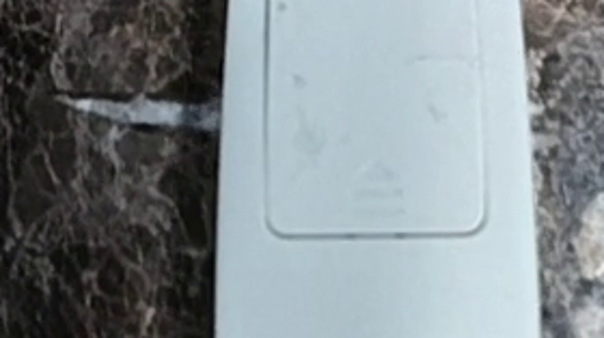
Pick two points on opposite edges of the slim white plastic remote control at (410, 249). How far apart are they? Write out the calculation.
True size ~ 3.4 cm
Edge pixels: (221, 249), (533, 249)
Size in pixels = 533 - 221 = 312 px
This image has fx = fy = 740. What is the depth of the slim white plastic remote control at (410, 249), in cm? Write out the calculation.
Distance = focal length * true size / size in pixels = 740 * 3.4 / 312 = 8.1 cm
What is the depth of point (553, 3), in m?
0.109
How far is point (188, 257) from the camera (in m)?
0.103
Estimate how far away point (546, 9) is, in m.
0.109
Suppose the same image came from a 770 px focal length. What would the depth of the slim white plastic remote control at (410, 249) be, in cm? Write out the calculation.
Distance = focal length * true size / size in pixels = 770 * 3.4 / 312 = 8.4 cm
